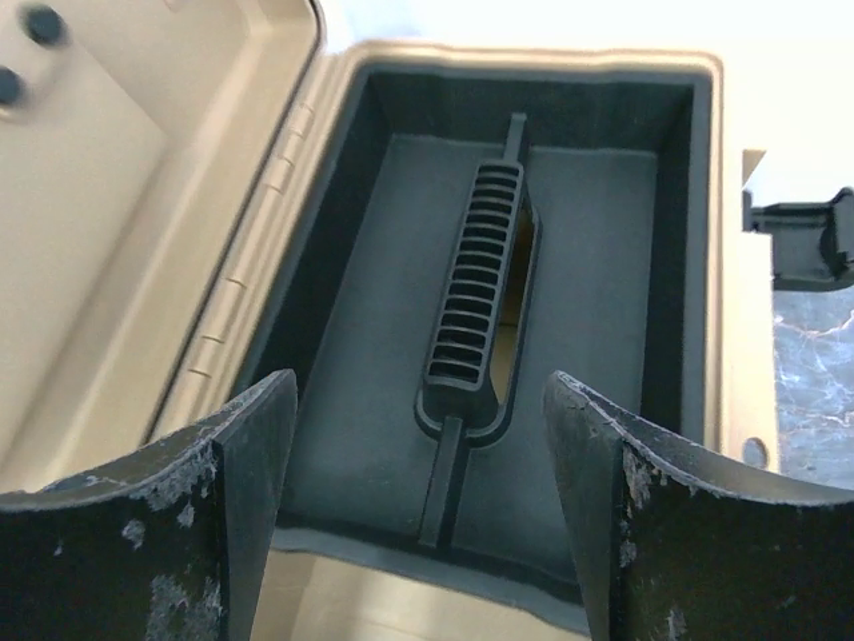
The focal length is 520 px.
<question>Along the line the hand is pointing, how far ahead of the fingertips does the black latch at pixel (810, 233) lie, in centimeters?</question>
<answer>Approx. 12.1 centimeters</answer>
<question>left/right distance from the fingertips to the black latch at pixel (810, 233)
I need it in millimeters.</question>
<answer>Right 202 millimeters</answer>
